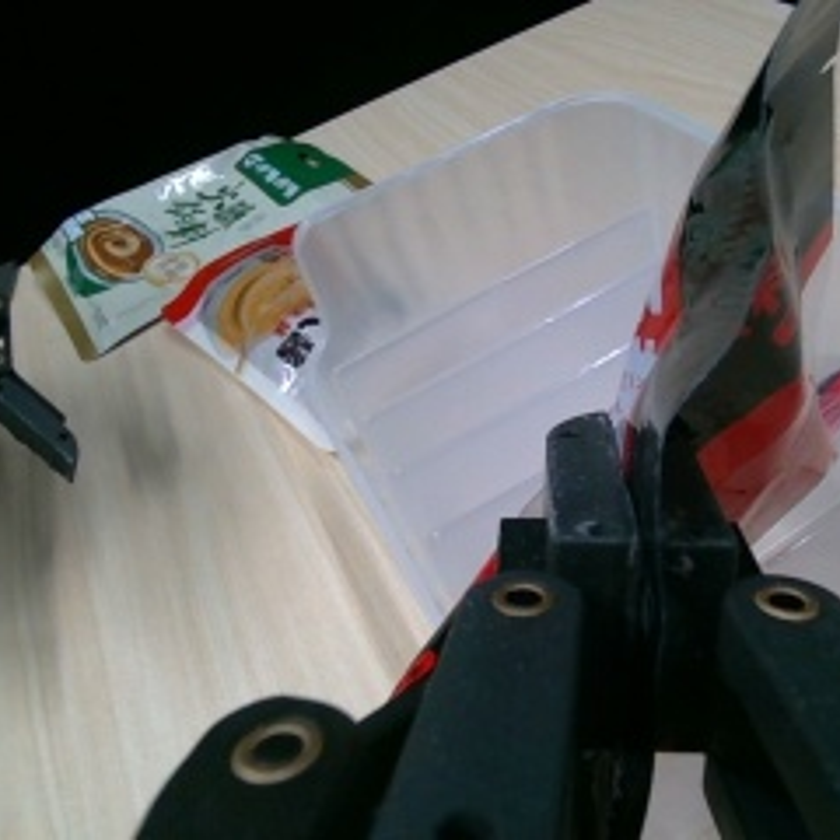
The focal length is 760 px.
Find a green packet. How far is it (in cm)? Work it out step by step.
Pixel: (124, 253)
Endpoints: (57, 304), (310, 148)
Apparent size = sqrt((310 - 57)^2 + (304 - 148)^2) = 297 px
Actual size: about 17.4 cm
Depth = focal length * actual size / apparent size = 760 * 17.4 / 297 = 44.5 cm
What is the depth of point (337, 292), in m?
0.264
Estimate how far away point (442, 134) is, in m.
0.472
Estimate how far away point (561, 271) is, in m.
0.261
